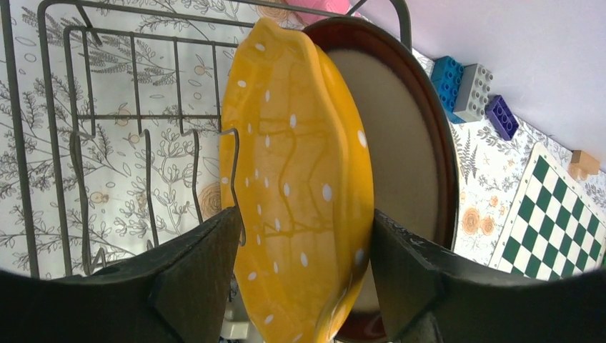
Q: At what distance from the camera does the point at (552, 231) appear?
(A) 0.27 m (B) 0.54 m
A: (B)
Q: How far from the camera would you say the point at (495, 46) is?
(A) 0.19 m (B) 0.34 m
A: (B)
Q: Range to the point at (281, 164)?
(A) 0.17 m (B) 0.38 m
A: (A)
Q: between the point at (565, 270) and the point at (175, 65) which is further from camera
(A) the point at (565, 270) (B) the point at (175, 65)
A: (A)
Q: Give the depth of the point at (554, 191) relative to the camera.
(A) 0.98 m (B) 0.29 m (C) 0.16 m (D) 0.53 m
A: (D)
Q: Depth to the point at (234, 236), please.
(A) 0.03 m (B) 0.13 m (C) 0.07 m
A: (B)
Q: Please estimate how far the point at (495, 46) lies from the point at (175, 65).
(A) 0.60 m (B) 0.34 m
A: (B)
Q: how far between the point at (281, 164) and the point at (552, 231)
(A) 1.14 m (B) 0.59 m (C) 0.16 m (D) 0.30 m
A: (B)
